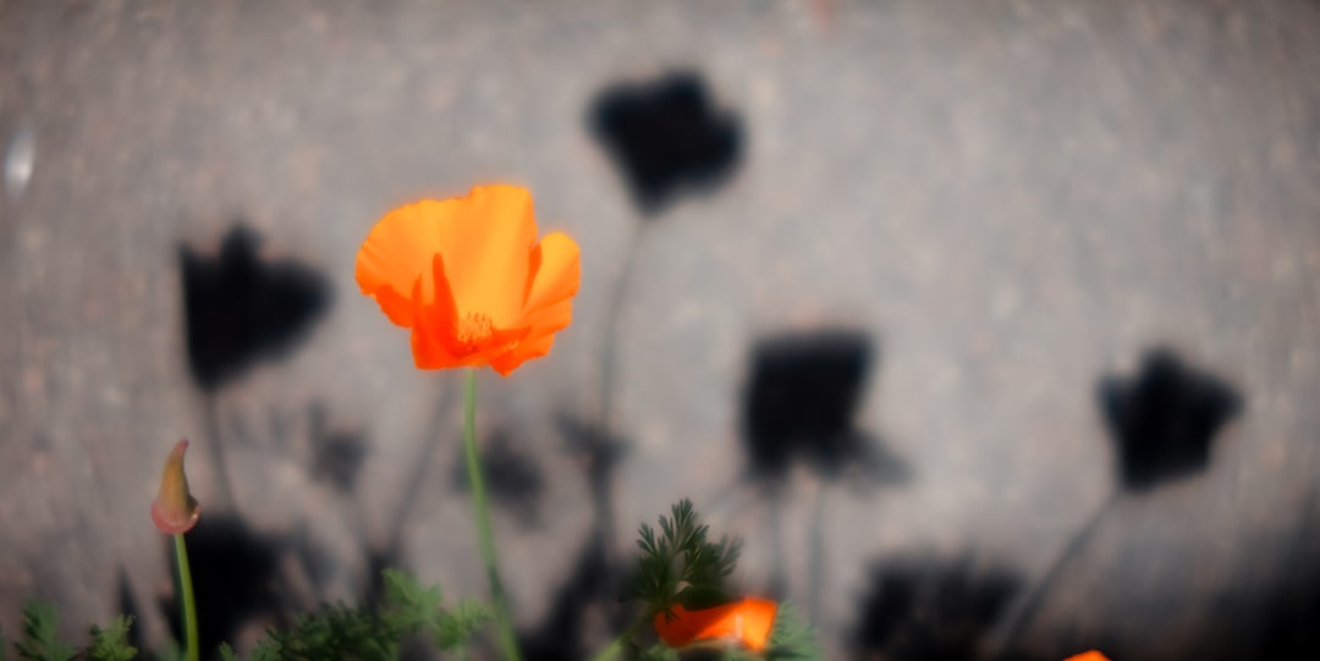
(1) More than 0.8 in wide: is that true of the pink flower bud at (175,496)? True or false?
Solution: false
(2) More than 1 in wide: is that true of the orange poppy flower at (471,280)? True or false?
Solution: true
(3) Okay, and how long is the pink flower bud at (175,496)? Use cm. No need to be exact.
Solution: 2 cm
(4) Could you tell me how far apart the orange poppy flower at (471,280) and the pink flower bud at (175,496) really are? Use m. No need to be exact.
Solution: 0.08 m
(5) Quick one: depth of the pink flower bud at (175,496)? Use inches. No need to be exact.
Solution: 15 in
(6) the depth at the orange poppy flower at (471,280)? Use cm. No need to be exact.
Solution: 41 cm
